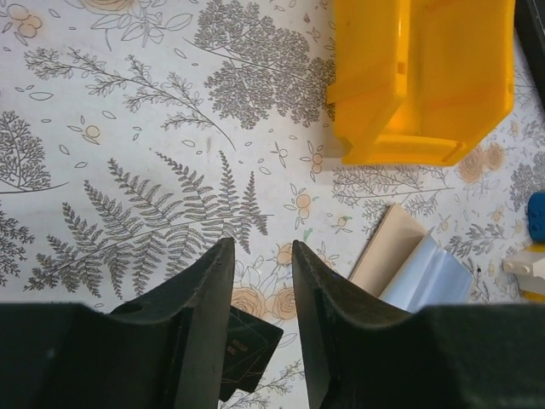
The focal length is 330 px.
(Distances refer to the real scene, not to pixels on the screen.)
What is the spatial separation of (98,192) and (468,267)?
0.371 meters

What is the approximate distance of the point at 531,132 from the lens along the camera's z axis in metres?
0.401

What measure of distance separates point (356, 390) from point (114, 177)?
0.633 ft

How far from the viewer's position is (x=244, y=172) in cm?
24.6

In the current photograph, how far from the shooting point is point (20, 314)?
0.109 feet

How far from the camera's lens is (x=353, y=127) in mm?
245

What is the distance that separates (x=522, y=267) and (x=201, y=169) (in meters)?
0.369

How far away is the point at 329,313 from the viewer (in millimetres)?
74

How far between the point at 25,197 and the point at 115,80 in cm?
8.7

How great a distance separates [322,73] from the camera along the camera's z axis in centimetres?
26.9

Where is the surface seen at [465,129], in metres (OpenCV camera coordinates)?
(0.167, -0.066, 0.277)

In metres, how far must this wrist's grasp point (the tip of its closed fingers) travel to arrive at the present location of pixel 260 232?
0.104

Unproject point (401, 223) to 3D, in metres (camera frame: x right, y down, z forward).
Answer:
(0.128, 0.015, 0.315)

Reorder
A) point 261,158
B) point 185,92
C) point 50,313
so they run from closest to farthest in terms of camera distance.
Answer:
1. point 50,313
2. point 185,92
3. point 261,158

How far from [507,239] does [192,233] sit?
374mm

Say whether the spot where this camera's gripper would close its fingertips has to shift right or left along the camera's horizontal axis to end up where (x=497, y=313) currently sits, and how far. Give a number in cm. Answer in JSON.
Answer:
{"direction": "right", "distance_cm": 2.6}

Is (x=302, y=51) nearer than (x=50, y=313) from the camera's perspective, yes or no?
No

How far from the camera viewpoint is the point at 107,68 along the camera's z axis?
204mm

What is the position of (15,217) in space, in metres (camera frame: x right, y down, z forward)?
(-0.143, 0.006, 0.188)

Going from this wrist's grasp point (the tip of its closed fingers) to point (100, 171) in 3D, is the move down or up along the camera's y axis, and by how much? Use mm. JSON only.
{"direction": "up", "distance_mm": 40}

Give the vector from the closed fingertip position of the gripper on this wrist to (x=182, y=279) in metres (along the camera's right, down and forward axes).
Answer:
(-0.022, 0.003, -0.053)

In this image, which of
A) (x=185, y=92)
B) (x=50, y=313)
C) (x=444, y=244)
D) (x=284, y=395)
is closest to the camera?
(x=50, y=313)

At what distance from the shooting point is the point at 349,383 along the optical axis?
0.063m

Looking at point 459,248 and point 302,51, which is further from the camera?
point 459,248

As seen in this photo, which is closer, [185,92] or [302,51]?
[185,92]

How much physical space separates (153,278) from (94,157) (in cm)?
8.6

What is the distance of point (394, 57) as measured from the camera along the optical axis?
0.660 ft
